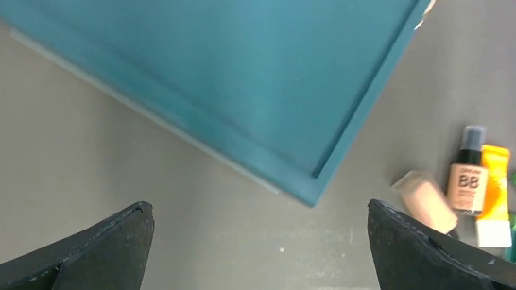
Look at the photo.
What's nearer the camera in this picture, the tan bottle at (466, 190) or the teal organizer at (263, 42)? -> the teal organizer
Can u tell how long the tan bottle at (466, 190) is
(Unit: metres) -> 0.098 metres
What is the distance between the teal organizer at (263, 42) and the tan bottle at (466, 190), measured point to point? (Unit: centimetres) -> 29.7 centimetres
